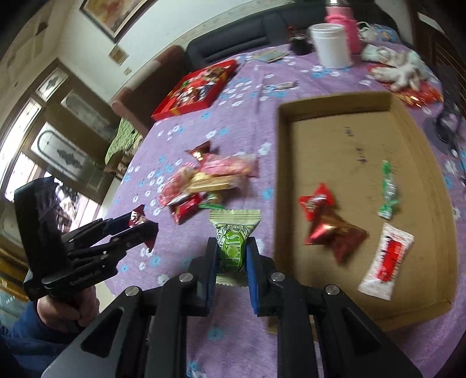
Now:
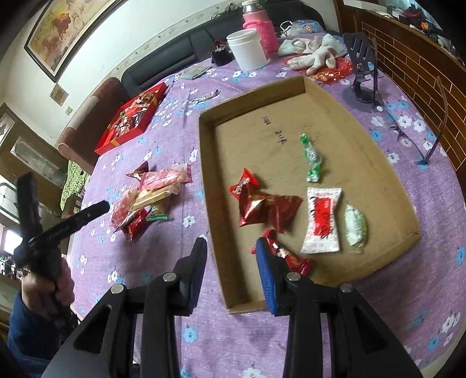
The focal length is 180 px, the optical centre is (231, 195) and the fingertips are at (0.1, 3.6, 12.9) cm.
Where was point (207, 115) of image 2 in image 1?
[287, 108]
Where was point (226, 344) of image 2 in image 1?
[247, 352]
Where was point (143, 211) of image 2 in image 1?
[197, 195]
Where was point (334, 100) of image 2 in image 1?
[420, 133]
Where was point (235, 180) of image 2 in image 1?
[306, 191]
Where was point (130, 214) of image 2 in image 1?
[183, 195]
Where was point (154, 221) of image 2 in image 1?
[207, 209]
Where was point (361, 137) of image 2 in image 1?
[436, 182]
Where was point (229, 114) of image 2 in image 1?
[310, 113]
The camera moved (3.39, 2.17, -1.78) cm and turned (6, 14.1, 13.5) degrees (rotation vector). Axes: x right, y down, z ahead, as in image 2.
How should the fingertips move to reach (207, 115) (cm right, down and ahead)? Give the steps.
Same point in image 1: (287, 108)
Lens distortion: too large to triangulate
Estimated depth ≈ 29.6 cm
Right of the camera ≈ -4.3 cm
Down from the camera ≈ -14.3 cm
From the fingertips = (right, down, depth) - fingertips = (-4.3, -14.3, 29.6) - (0.1, 3.6, 12.9) = (-4.4, -17.9, 16.7) cm
Would closing now pinch that exact spot? no
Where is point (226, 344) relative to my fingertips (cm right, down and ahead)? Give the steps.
Same point in image 1: (247, 352)
Lens distortion: too large to triangulate
Estimated depth ≈ 15.0 cm
Right of the camera ≈ -0.5 cm
Down from the camera ≈ 16.8 cm
From the fingertips = (right, down, depth) - fingertips = (-0.5, 16.8, 15.0) - (0.1, 3.6, 12.9) = (-0.6, 13.2, 2.1) cm
Would closing now pinch that exact spot? no
